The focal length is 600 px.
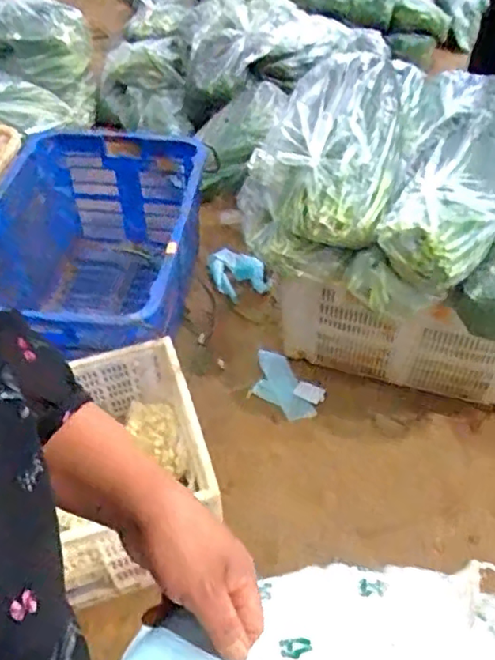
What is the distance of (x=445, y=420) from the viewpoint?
1.44 metres

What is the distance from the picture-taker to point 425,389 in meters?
1.48

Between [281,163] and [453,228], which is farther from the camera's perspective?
[281,163]

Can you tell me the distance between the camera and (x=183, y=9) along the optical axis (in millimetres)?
2448

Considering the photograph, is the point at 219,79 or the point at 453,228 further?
the point at 219,79

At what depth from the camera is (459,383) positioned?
56.84 inches

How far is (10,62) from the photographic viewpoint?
2.01 meters

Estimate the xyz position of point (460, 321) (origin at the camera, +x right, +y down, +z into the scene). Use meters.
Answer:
(0.395, -0.016, 1.116)

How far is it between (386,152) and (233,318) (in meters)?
0.64

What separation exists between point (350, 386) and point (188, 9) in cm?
175.4

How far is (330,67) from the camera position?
4.518 ft

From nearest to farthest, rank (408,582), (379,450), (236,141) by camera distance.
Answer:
1. (408,582)
2. (379,450)
3. (236,141)

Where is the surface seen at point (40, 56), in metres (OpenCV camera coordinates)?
(-0.671, -0.888, 1.968)

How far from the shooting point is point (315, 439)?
1414 millimetres

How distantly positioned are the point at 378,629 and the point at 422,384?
1.00 metres

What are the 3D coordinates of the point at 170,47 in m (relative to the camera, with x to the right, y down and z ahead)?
(-0.272, -0.999, 2.138)

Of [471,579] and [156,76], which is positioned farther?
[156,76]

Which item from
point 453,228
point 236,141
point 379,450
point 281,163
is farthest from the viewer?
point 236,141

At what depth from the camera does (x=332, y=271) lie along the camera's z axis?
3.915ft

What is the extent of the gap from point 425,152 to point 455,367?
1.627ft

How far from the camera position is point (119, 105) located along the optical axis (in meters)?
2.18

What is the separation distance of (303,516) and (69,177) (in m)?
1.12

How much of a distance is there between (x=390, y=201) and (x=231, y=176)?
0.87m
